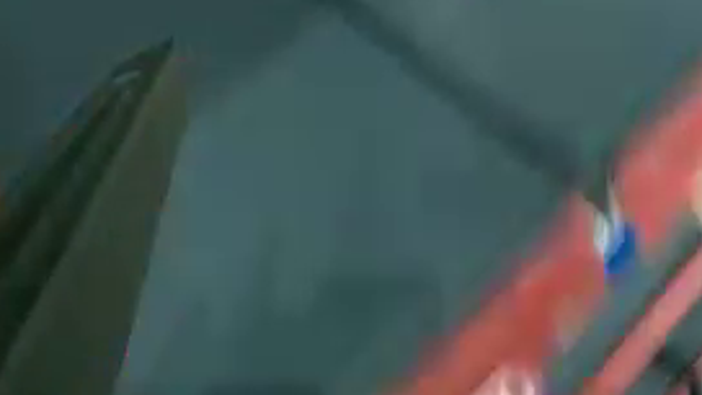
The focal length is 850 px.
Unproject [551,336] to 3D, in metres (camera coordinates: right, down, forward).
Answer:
(0.077, 0.053, 0.325)

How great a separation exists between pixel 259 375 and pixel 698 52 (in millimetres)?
212

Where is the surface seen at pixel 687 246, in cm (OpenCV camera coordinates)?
(30.1, 4.5, 73.6)

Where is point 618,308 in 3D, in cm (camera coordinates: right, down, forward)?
(23.0, 9.6, 72.1)

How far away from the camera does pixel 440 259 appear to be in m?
0.312

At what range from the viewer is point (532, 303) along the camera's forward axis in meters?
0.309

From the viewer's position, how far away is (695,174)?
341mm

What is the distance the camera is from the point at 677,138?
32.4cm

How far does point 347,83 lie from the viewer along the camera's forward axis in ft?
1.184

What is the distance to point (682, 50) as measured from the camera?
1.100ft

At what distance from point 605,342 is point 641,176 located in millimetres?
424

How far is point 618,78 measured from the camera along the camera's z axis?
335mm

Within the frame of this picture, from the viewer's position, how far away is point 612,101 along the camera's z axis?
33.0 centimetres

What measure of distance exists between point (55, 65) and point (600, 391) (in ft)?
1.681

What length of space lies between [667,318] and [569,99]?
0.469 meters

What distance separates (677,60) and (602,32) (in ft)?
0.112

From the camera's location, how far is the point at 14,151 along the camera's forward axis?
0.372m

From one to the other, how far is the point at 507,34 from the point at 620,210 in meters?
0.091
